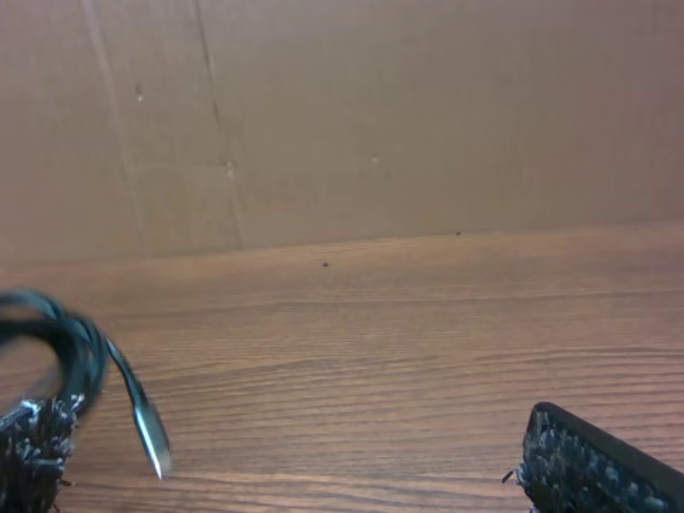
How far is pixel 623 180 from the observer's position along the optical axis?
59.8 centimetres

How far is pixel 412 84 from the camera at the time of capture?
559 millimetres

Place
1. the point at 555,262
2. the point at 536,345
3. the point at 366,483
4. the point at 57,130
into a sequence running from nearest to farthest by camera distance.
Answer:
the point at 366,483
the point at 536,345
the point at 555,262
the point at 57,130

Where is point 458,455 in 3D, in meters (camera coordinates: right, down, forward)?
(0.076, 0.131, 0.311)

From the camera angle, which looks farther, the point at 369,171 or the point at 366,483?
the point at 369,171

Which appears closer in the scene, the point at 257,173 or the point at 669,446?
the point at 669,446

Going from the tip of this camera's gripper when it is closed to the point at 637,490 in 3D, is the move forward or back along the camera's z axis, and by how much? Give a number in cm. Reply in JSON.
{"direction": "back", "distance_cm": 2.7}

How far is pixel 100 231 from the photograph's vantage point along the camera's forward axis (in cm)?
65.1

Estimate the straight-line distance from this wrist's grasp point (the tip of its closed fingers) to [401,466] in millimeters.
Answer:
240

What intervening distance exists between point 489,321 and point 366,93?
0.999ft

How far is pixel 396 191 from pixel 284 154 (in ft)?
0.507

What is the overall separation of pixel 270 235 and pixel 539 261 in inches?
13.41

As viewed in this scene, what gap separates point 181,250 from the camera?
2.159 ft

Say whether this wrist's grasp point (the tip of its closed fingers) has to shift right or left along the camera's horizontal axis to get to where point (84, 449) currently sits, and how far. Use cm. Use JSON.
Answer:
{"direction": "left", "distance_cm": 18.8}

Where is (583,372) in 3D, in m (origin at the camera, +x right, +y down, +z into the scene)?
(0.186, 0.090, 0.373)

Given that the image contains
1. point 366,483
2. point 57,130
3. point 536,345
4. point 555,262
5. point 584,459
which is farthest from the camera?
point 57,130

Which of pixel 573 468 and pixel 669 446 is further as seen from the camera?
pixel 669 446

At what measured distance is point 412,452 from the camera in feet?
1.035

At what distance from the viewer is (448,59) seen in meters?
0.546

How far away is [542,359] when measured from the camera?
39.0cm

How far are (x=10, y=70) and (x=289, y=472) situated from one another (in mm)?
611

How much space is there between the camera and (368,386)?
0.376 metres

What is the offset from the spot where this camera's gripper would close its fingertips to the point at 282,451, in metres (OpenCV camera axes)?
(-0.034, 0.102, 0.228)

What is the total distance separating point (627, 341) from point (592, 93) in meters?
0.307

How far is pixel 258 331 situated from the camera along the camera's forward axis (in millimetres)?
460

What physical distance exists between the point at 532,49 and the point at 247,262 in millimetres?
424

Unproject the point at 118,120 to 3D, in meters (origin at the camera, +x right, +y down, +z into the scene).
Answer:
(-0.295, -0.180, 0.585)
